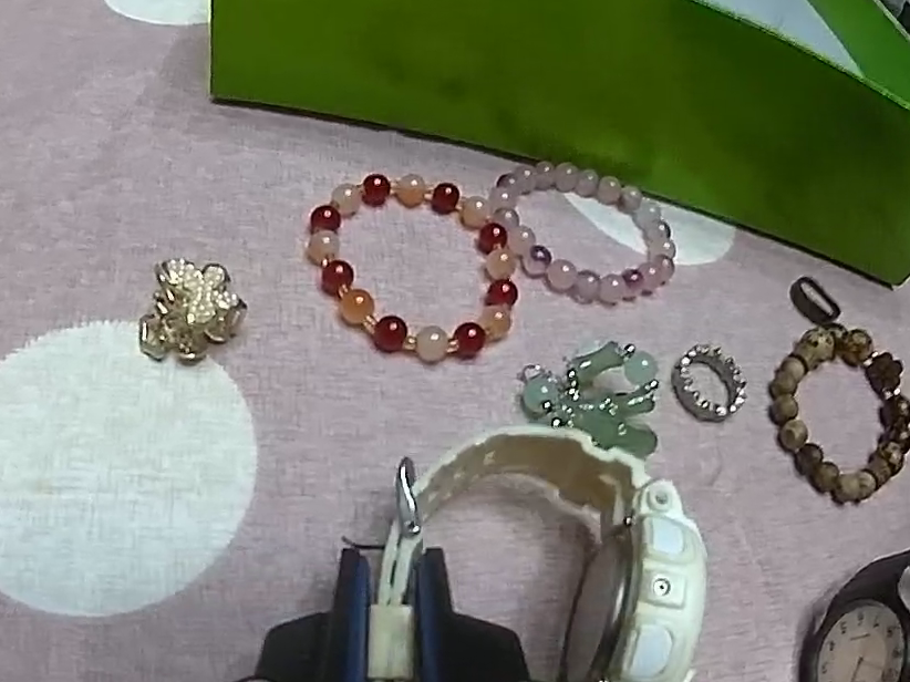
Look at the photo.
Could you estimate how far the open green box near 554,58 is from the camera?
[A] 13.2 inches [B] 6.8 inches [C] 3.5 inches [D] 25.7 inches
[B] 6.8 inches
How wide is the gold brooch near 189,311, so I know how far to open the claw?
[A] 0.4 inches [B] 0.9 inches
[B] 0.9 inches
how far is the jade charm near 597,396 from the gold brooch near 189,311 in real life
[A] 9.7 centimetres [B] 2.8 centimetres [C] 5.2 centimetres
[A] 9.7 centimetres
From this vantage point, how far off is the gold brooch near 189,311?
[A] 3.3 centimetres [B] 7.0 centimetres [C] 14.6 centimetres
[C] 14.6 centimetres
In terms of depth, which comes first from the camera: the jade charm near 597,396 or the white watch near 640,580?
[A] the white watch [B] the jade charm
[A] the white watch
